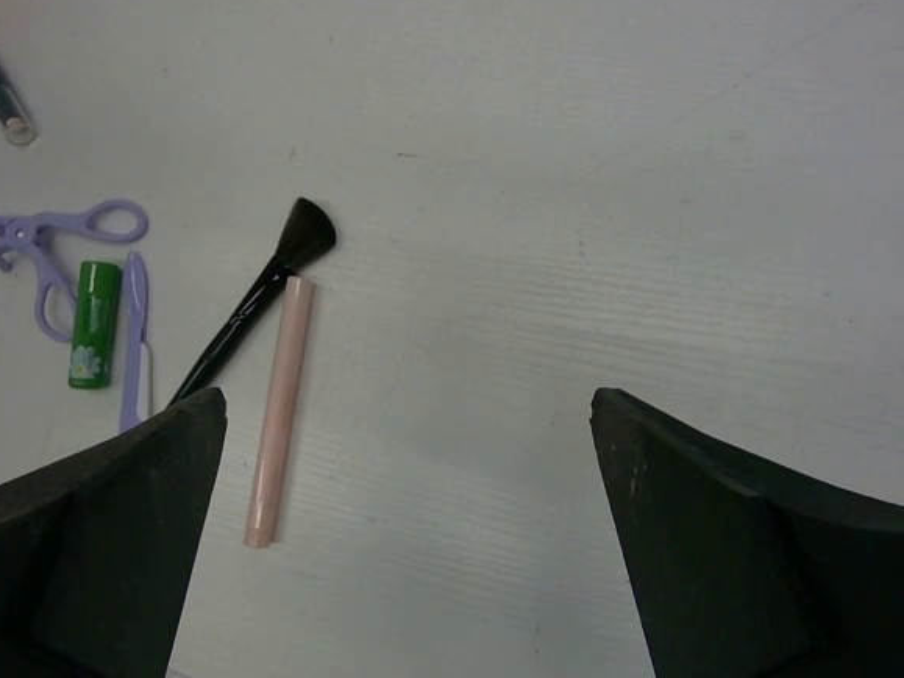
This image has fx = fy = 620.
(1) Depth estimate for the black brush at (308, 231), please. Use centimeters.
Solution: 30.2 cm
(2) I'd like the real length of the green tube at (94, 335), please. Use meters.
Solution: 0.065 m
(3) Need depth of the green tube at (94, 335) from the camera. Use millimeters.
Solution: 320 mm
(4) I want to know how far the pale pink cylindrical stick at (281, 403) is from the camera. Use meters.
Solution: 0.293 m
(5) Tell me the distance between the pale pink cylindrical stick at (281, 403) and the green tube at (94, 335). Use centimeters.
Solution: 11.2 cm
